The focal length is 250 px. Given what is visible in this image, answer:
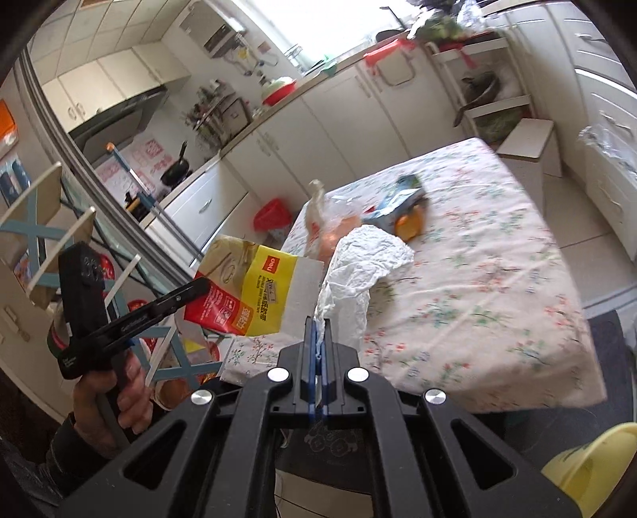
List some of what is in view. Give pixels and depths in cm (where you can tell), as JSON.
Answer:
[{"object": "blue-green carton", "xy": [398, 195], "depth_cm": 36.7}, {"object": "yellow container", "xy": [593, 470]}, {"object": "flowered table", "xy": [478, 287], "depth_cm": 21.5}, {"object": "crumpled white plastic bag", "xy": [360, 263], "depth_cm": 16.1}]

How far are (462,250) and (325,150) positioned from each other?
1.30m

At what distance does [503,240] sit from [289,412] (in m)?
0.29

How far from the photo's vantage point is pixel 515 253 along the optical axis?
20.5cm

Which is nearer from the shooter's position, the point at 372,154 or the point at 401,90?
the point at 401,90

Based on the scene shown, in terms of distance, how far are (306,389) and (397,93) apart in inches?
53.54

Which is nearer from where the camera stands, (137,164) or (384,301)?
(384,301)

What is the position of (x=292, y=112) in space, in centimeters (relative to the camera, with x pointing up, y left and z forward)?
(90.0, 15.4, 121.8)

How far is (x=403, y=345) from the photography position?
22.7 centimetres

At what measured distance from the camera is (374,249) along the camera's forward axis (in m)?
0.18

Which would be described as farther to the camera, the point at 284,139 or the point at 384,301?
the point at 284,139

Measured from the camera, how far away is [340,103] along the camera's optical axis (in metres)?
1.11

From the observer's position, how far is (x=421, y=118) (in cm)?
104.0

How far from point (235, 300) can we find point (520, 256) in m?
0.30

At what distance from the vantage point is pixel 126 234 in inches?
22.71

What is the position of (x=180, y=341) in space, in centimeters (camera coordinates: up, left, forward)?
(-18.3, 34.2, 52.0)

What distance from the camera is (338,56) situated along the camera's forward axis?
50.21 inches

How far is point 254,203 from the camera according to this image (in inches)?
68.37
